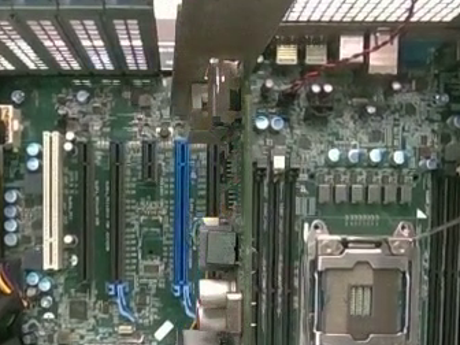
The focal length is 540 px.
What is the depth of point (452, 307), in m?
0.345
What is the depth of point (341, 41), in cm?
31.3
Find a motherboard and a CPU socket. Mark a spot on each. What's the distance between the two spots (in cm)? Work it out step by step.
Motherboard: at (371, 169), depth ≈ 34.2 cm
CPU socket: at (359, 292), depth ≈ 34.5 cm
Difference across the image ≈ 7.9 cm
Depth difference = 34.5 - 34.2 = 0.3 cm
Distance = √(difference across the image² + depth difference²) = √(7.9² + 0.3²) = 7.9 cm
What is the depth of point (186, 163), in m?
0.341
